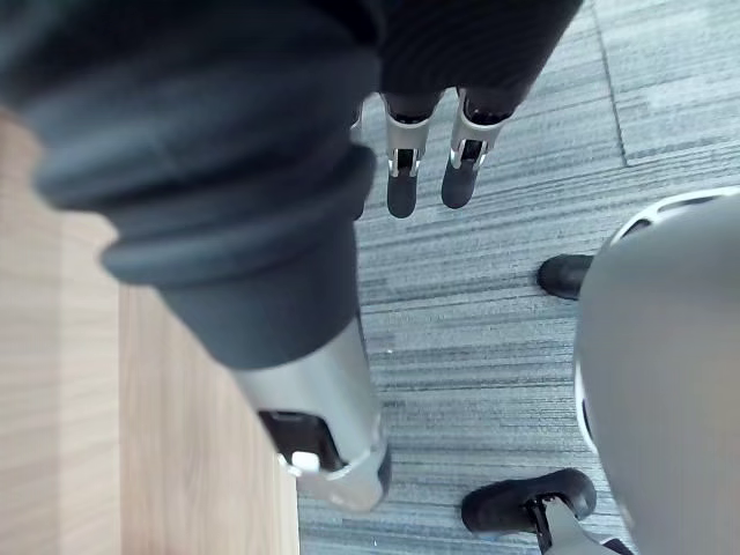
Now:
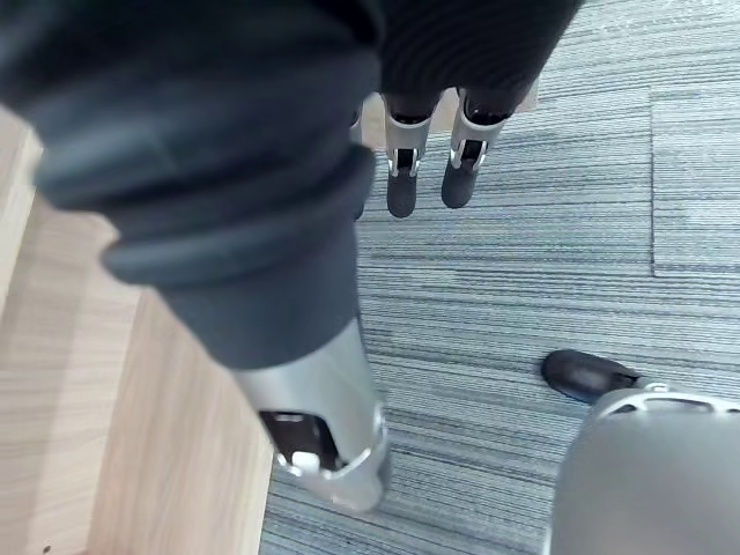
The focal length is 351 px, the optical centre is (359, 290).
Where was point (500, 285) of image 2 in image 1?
[483, 209]
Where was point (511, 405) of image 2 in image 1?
[515, 320]
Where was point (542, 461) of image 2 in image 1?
[555, 364]
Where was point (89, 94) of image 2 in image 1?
on the gripper
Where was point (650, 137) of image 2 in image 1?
[598, 34]
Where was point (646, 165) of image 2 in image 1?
[600, 63]
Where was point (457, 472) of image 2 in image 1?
[476, 394]
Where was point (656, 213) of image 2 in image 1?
[618, 106]
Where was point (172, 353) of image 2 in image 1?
[169, 347]
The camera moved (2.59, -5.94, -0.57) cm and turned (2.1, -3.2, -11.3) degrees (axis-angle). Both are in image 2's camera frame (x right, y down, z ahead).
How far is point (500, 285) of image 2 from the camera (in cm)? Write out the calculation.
In image 1: (483, 209)
Lens distortion: small
With the camera's turn undone = (483, 209) rotated by (-2.1, 3.2, 11.3) degrees = (517, 249)
Parallax in y = 249 - 285 = -36 px
Pixels from centre = 249 - 290 = -41 px
Depth = (focal length * move down - pixels from centre * move ahead) / parallax = (351 * (-5.94) - (-41) * (-0.57)) / (-36) = (-2084.94 - 23.37) / (-36) = -2108.31 / (-36) = 58.6 cm
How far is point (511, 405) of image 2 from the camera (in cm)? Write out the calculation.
In image 1: (515, 320)
Lens distortion: small
With the camera's turn undone = (515, 320) rotated by (-2.1, 3.2, 11.3) degrees = (529, 367)
Parallax in y = 367 - 405 = -38 px
Pixels from centre = 367 - 290 = 77 px
Depth = (focal length * move down - pixels from centre * move ahead) / parallax = (351 * (-5.94) - 77 * (-0.57)) / (-38) = (-2084.94 - (-43.89)) / (-38) = -2041.05 / (-38) = 53.7 cm
